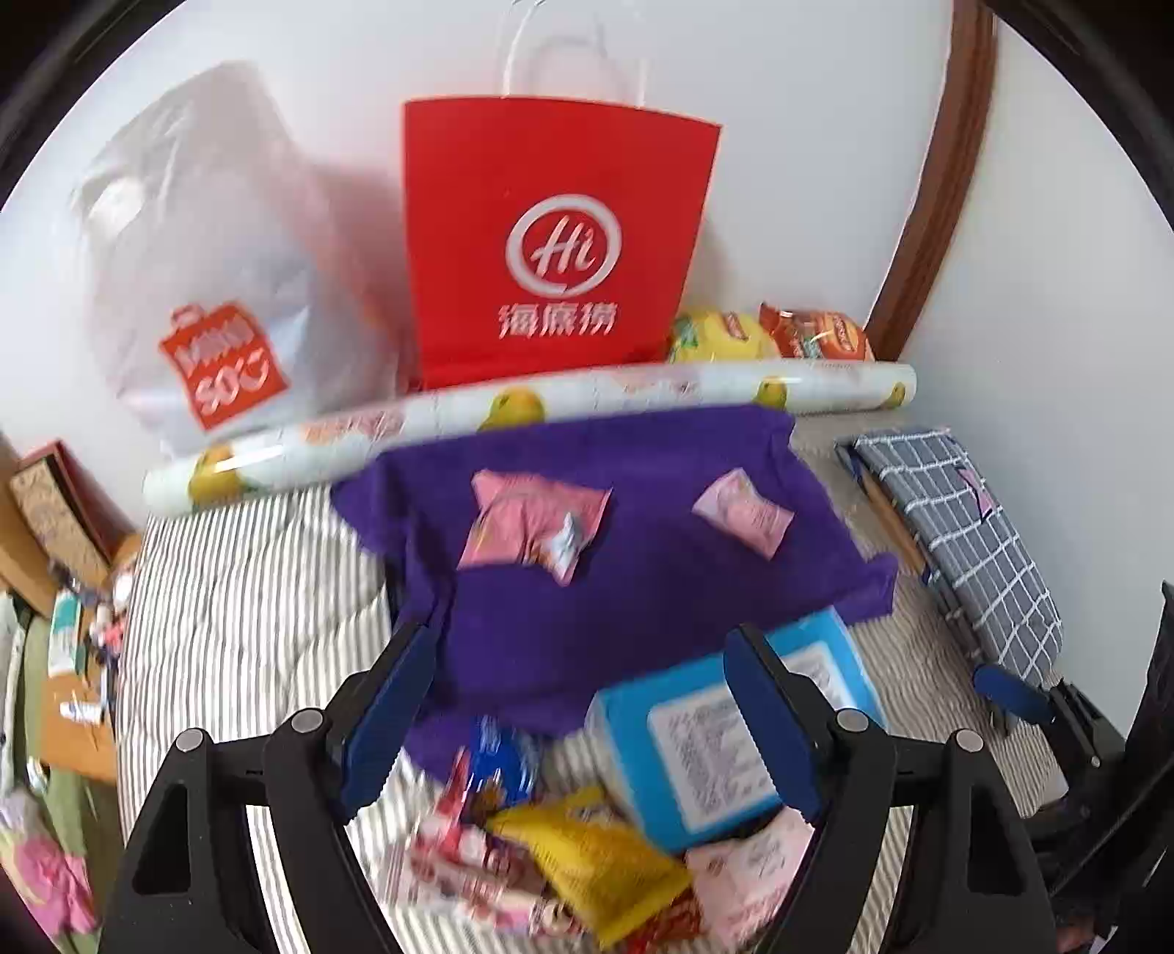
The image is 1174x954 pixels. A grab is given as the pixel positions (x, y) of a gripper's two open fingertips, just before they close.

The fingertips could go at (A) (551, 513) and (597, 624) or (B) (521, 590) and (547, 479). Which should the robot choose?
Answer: B

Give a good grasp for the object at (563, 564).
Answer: [[462, 536], [599, 555]]

